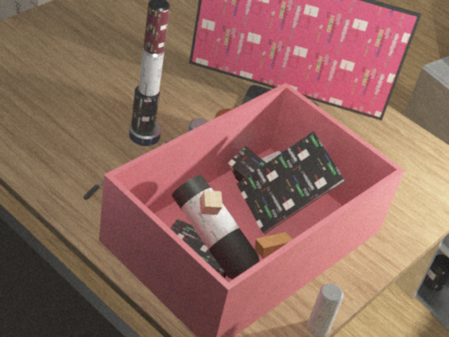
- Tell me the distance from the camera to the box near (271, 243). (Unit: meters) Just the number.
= 1.94
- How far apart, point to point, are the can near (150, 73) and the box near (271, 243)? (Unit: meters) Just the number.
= 0.54
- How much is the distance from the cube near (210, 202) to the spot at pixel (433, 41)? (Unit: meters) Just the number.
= 2.84
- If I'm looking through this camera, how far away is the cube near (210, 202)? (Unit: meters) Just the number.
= 1.91
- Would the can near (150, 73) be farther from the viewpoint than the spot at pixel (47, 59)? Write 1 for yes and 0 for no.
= 0
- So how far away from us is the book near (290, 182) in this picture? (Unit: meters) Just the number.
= 2.08
